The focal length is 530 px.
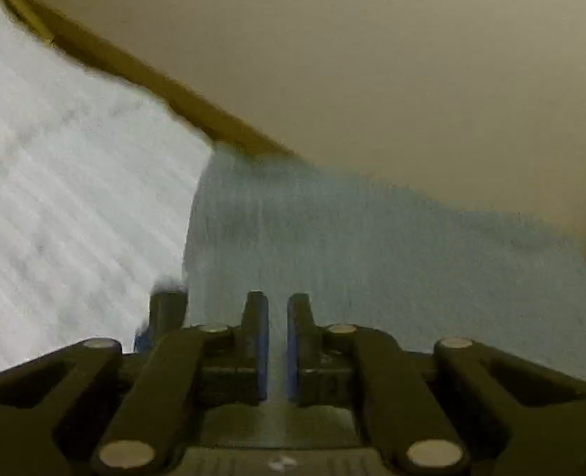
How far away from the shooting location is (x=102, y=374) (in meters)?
0.084

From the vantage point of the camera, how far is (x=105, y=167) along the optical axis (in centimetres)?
48.4

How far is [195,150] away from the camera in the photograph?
54.1 cm

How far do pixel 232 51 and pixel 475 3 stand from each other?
63.3 centimetres

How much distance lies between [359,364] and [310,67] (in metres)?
1.216

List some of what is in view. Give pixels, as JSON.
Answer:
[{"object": "pale blue garment", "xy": [362, 234]}]

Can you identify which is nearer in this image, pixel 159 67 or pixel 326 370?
pixel 326 370

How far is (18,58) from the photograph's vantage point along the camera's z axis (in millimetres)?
548

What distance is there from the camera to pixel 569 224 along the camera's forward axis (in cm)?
112.7

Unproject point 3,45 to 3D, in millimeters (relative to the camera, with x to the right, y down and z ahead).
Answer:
(-366, -235, 556)

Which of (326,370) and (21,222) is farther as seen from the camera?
(21,222)

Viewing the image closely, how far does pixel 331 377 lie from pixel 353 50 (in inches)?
45.62

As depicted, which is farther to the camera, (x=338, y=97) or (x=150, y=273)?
(x=338, y=97)

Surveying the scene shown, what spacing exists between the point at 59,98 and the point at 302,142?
2.884ft

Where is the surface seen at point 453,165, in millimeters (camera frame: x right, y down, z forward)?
(380, -166, 1194)

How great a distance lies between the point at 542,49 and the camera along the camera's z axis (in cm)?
96.2

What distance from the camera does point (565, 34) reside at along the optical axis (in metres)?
0.923

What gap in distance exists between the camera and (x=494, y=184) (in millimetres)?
1171
